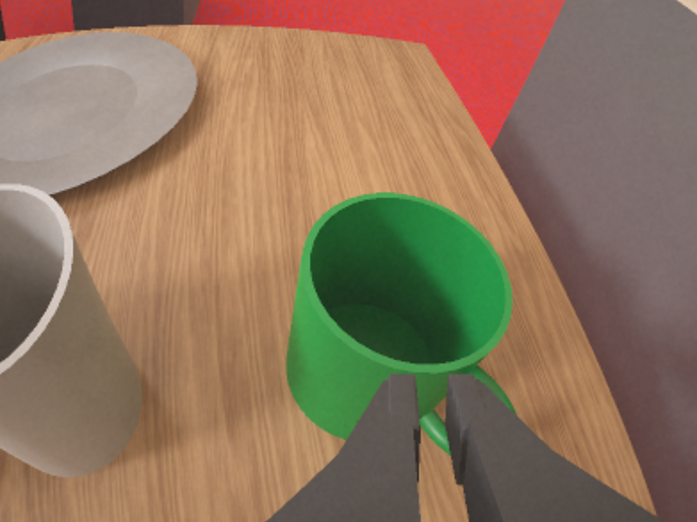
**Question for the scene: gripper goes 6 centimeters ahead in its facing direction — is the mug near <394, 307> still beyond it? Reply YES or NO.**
YES.

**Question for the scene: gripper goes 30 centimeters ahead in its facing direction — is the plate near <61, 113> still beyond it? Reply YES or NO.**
NO.

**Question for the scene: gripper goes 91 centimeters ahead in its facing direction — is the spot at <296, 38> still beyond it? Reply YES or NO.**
NO.

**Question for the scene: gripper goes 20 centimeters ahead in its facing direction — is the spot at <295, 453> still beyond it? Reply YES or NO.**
NO.

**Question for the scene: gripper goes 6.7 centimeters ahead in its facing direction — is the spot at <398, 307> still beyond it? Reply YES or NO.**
YES.

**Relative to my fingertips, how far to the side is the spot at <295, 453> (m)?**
Left: 0.056 meters.

